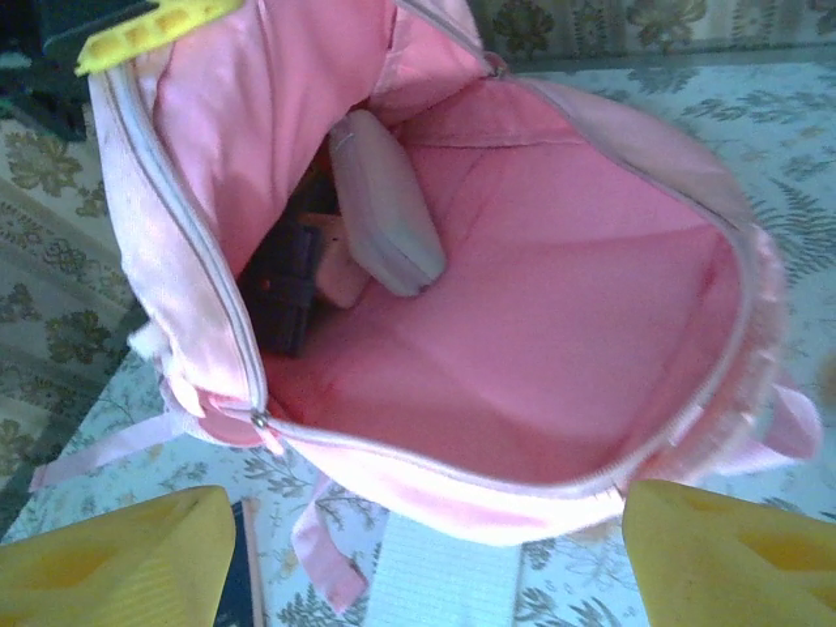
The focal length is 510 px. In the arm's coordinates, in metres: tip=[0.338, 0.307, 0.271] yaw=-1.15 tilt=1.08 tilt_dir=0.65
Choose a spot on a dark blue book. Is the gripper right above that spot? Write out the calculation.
Dark blue book: at (239, 608)
Spot straight below the gripper: (600, 603)
Gap right in the picture ≈ -0.244 m
Gap up in the picture ≈ 0.005 m
Picture right, in the arm's axes = (cos(yaw), sin(yaw)) = (cos(-1.15), sin(-1.15)) = (0.408, -0.913)
Picture up, in the arm's axes = (-sin(yaw), cos(yaw)) = (0.913, 0.408)
Move = gap right * picture right + gap up * picture up = -0.244 * (0.408, -0.913) + 0.005 * (0.913, 0.408) = (-0.095, 0.225) m
Goal = tip + move = (0.338, 0.307) + (-0.095, 0.225) = (0.243, 0.532) m
Length of the move = sqrt((-0.095)^2 + 0.225^2) = 0.244 m
Lined up (within 0.02 m)? 0.244 >= 0.02, so no
